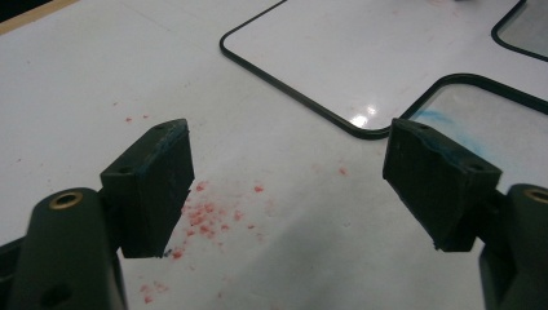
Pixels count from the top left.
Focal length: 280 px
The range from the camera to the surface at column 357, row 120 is 16.6 centimeters.
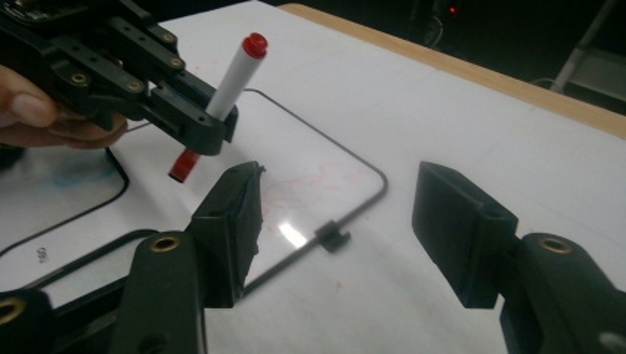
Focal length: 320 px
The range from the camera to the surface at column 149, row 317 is 4.9 centimeters.
